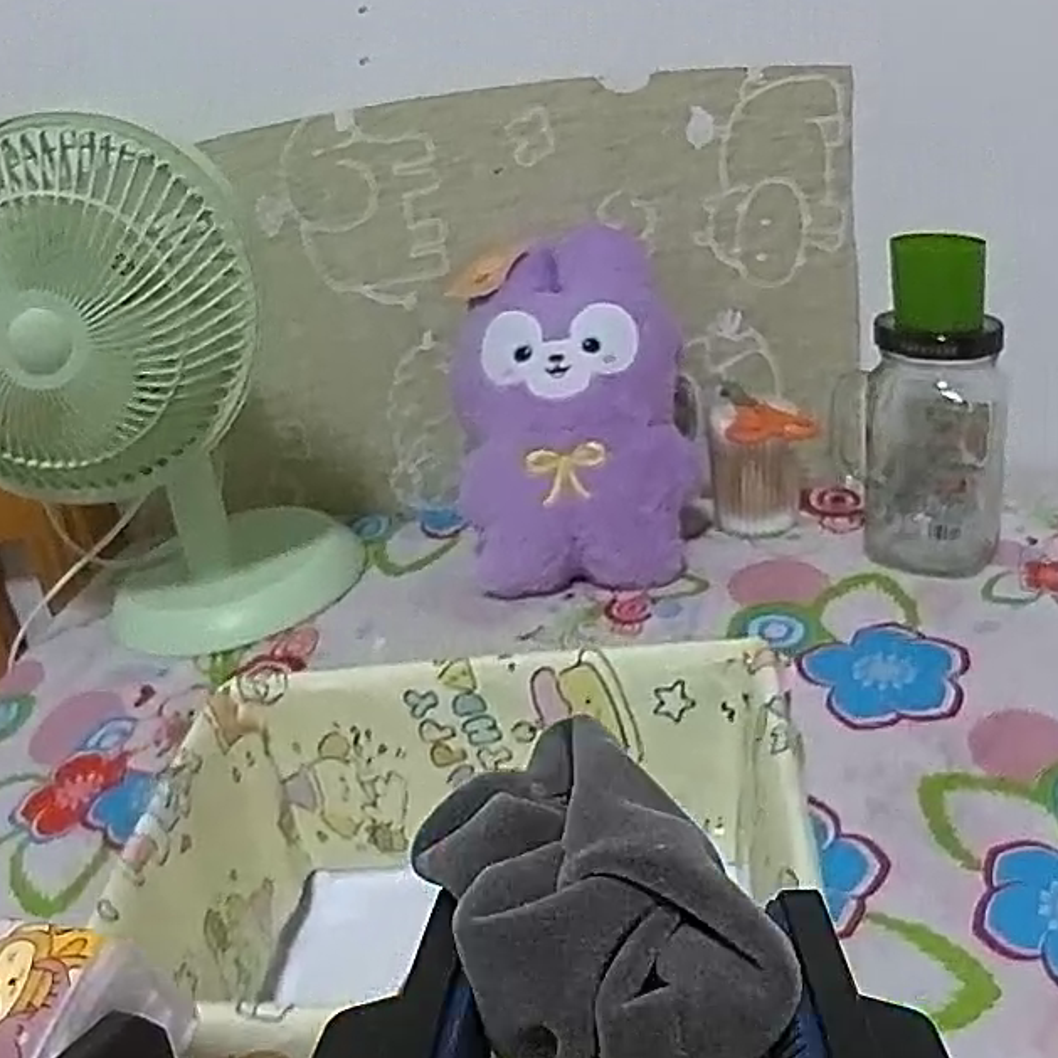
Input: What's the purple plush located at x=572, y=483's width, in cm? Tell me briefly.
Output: Probably around 12 cm.
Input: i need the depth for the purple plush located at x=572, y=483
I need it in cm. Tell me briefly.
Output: 56 cm, roughly.
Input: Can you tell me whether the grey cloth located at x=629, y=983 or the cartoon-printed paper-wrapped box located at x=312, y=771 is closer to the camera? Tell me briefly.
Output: The grey cloth, by the look of it.
